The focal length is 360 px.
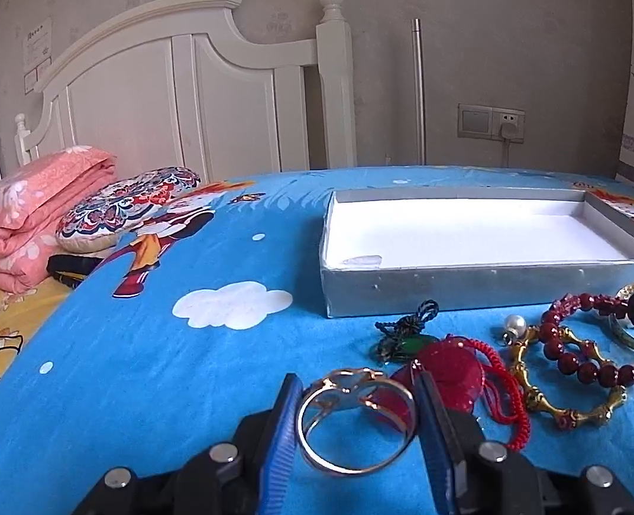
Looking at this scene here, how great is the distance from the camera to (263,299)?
0.823 feet

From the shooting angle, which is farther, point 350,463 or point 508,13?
point 508,13

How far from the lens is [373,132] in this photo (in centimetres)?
90.0

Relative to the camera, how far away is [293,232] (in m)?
0.359

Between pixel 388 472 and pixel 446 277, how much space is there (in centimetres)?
11.7

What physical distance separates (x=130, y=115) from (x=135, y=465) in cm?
117.9

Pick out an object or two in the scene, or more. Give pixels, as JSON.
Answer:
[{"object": "gold bangle", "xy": [355, 426]}, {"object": "red cord charm", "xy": [455, 373]}]

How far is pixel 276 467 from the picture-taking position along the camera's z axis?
0.072 meters

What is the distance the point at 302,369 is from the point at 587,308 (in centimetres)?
17.5

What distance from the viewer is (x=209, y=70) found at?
0.897 metres

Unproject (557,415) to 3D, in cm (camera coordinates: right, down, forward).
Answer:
(10.4, 6.7, 12.2)

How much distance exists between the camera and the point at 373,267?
0.204 m

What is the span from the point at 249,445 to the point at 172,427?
10.2 cm

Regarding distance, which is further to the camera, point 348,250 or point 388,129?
point 388,129

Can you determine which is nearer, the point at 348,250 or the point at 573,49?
the point at 348,250

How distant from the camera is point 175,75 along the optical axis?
929 millimetres

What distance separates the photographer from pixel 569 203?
1.092 feet

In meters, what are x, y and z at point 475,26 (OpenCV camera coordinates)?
(0.366, -0.587, 0.709)
